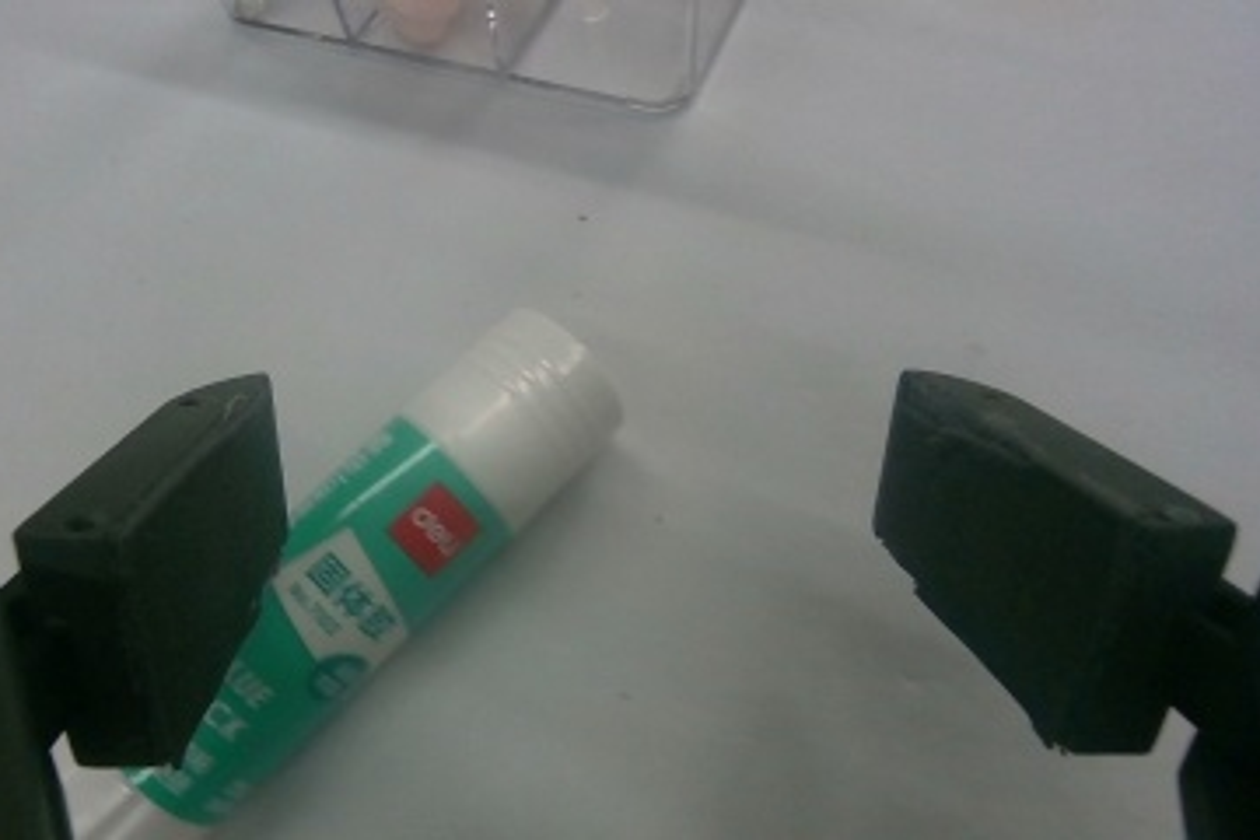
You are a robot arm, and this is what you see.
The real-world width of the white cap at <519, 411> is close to 2.5 cm.
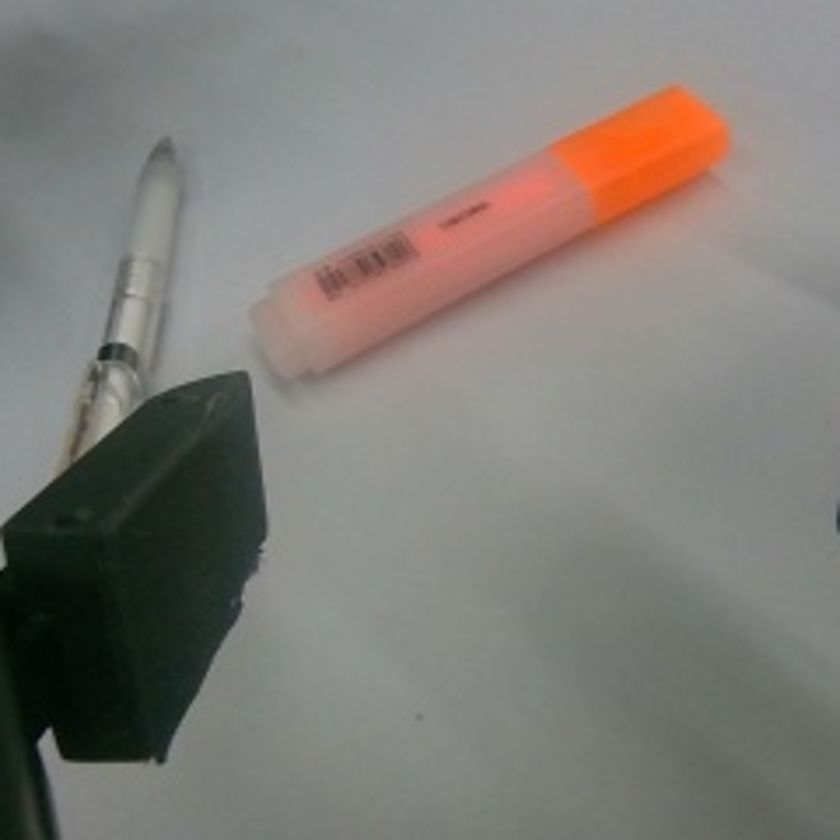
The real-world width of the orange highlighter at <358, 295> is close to 2.1 cm.
